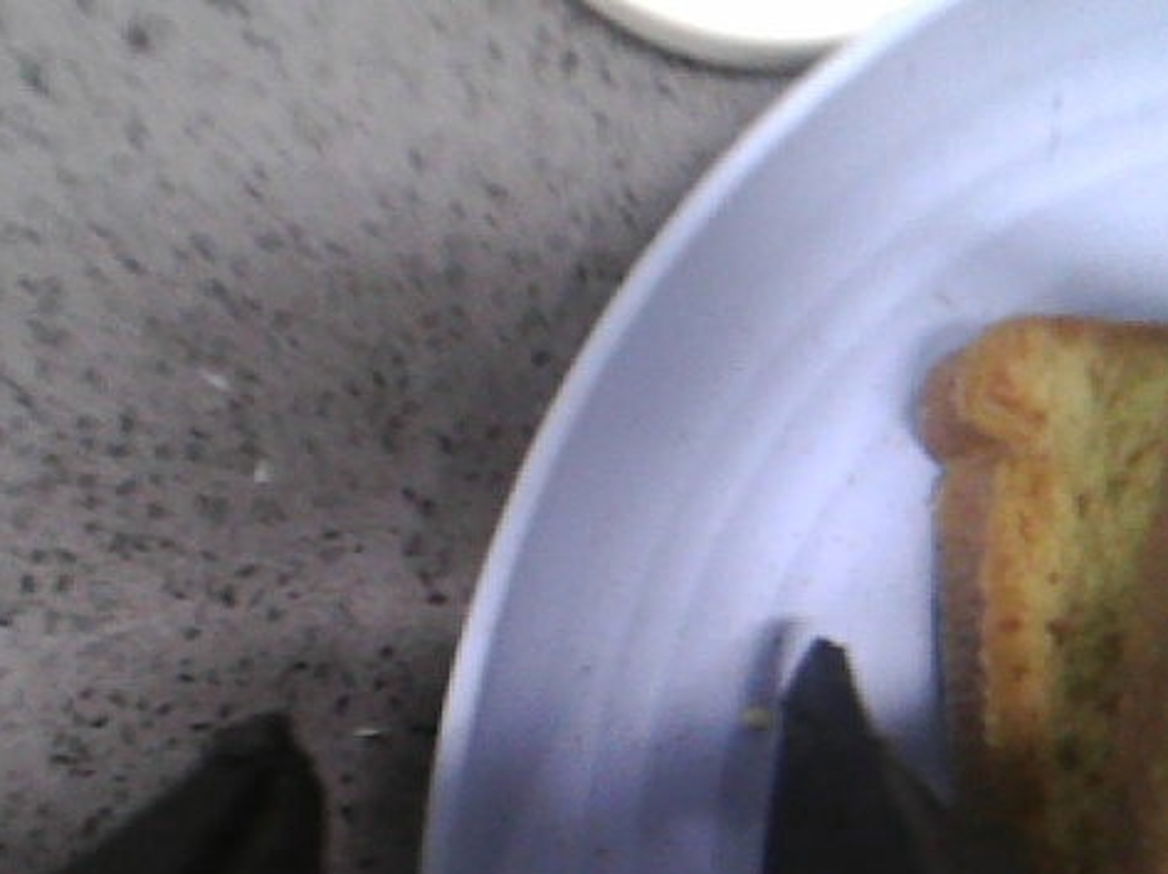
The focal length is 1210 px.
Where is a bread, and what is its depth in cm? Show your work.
Pixel: (1045, 420)
Endpoints: (990, 812), (1062, 319)
Apparent span = √((1062 − 990)² + (812 − 319)²) = 498 px
True span ≈ 5.1 cm
Distance = focal length × true span ÷ apparent span = 1210 × 5.1 ÷ 498 = 12.4 cm
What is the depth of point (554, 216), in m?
0.15
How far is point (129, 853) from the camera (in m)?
0.09
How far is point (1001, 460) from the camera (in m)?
0.12
